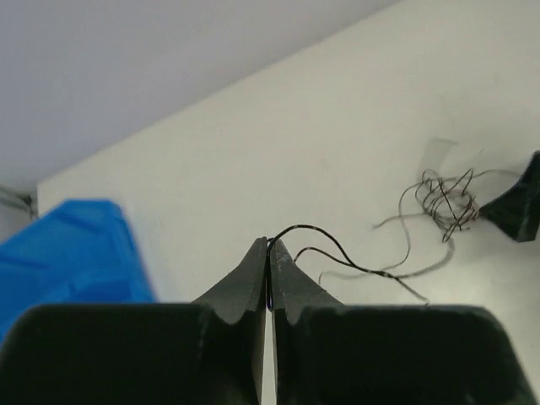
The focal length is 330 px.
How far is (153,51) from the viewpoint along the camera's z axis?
1.897 ft

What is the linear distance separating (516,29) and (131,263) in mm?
786

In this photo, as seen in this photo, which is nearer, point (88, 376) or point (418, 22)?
point (88, 376)

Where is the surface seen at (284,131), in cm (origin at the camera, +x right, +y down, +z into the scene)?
(3.1, -14.2, 61.0)

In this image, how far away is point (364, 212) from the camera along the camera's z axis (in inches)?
19.84

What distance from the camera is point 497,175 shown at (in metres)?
0.469

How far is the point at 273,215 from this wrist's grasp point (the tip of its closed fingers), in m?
0.404

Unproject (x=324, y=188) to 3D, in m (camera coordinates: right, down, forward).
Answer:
(0.092, -0.032, 0.538)

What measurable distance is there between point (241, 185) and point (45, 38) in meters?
0.374

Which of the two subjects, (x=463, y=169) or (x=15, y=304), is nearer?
(x=463, y=169)

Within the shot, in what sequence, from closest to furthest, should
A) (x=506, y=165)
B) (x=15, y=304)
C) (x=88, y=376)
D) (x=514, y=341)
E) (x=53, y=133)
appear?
(x=88, y=376) < (x=514, y=341) < (x=506, y=165) < (x=15, y=304) < (x=53, y=133)

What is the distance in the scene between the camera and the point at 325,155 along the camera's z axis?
0.568m

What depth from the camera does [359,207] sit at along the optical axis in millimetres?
509

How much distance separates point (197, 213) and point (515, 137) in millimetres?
526

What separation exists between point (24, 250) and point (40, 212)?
0.156 metres

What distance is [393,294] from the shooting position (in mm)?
462

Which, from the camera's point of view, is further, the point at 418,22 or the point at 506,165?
the point at 418,22

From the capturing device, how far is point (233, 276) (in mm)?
99

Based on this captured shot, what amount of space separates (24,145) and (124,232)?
0.279m

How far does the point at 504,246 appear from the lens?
0.442 meters

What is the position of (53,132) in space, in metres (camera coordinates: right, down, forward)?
(-0.424, -0.149, 0.650)

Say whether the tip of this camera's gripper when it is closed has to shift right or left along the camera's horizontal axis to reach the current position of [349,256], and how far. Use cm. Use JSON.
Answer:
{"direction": "right", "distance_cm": 12.3}

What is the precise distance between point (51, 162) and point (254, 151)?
459 millimetres

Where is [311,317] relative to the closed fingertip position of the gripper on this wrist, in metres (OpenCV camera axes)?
(0.006, -0.006, -0.117)

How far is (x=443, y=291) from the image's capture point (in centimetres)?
44.7

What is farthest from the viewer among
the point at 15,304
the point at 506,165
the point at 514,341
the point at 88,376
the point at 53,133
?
the point at 53,133

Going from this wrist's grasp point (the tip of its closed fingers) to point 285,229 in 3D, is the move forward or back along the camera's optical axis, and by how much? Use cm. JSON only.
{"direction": "forward", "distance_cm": 38.8}
